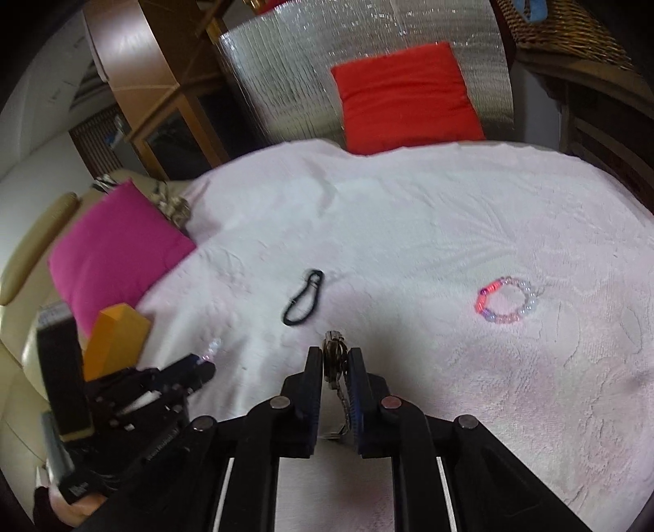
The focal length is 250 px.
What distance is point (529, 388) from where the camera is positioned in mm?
132

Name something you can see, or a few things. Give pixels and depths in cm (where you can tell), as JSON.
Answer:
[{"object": "black hair tie", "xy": [304, 305]}, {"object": "red-and-pink bead bracelet", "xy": [507, 300]}, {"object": "gold-faced wristwatch", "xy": [334, 360], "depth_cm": 12.2}]

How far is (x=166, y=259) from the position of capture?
1.643 ft

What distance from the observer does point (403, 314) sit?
0.710ft

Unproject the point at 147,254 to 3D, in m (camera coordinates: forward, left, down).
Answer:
(0.473, 0.432, -0.079)

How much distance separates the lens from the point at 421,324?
0.670 feet

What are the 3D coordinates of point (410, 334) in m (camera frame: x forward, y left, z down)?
(0.202, -0.067, 0.039)

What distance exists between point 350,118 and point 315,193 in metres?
0.39

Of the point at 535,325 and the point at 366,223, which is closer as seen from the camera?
the point at 535,325

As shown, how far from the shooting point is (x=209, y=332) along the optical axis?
30.3 centimetres

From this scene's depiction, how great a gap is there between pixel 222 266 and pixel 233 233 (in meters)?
0.13

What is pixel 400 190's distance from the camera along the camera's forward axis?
36.1cm

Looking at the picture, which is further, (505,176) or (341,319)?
(505,176)

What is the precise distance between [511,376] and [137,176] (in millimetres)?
1290

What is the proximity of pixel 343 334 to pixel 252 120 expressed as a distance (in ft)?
3.36

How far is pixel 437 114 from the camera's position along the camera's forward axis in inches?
20.34

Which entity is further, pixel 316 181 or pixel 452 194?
pixel 316 181

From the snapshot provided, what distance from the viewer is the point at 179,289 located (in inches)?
16.17
